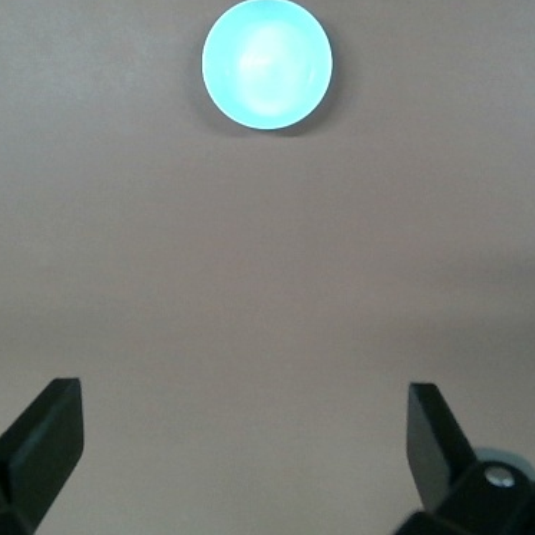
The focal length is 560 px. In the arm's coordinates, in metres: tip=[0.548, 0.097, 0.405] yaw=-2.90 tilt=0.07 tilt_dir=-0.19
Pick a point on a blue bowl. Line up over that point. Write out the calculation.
Blue bowl: at (268, 60)
Spot straight below the gripper: (297, 217)
Offset right in the picture ≈ -0.026 m
Offset up in the picture ≈ 0.156 m
Picture right, in the arm's axes = (cos(yaw), sin(yaw)) = (cos(-2.90), sin(-2.90)) = (-0.971, -0.239)
Picture up, in the arm's axes = (-sin(yaw), cos(yaw)) = (0.239, -0.971)
Move = offset right · picture right + offset up · picture up = -0.026 · (-0.971, -0.239) + 0.156 · (0.239, -0.971) = (0.063, -0.145) m
Goal = tip + move = (0.548, 0.097) + (0.063, -0.145) = (0.611, -0.048) m
Distance to move = √(0.063² + (-0.145)²) = 0.158 m
Lined up to begin with (within 0.02 m)? 0.158 ≥ 0.02, so no
